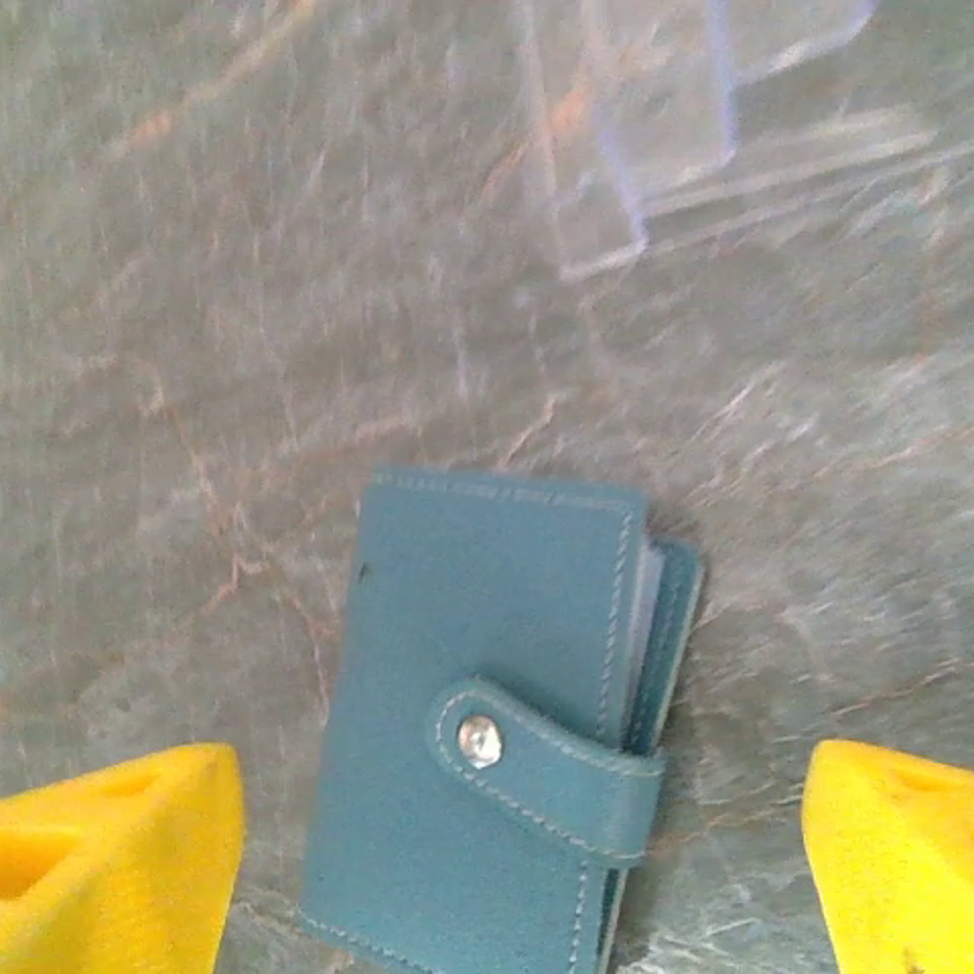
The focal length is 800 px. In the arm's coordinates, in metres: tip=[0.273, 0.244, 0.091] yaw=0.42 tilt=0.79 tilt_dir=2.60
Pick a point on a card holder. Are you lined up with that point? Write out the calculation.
Card holder: at (518, 617)
Spot straight below the gripper: (713, 709)
Error right in the picture: about -0.031 m
Error up in the picture: about 0.018 m
Picture right, in the arm's axes = (cos(yaw), sin(yaw)) = (cos(0.42), sin(0.42)) = (0.913, 0.408)
Picture up, in the arm's axes = (-sin(yaw), cos(yaw)) = (-0.408, 0.913)
Move = error right * picture right + error up * picture up = -0.031 * (0.913, 0.408) + 0.018 * (-0.408, 0.913) = (-0.036, 0.004) m
Target = tip + move = (0.273, 0.244) + (-0.036, 0.004) = (0.237, 0.248) m
Length of the move = sqrt((-0.036)^2 + 0.004^2) = 0.036 m
Lined up (within 0.02 m)? 0.036 >= 0.02, so no
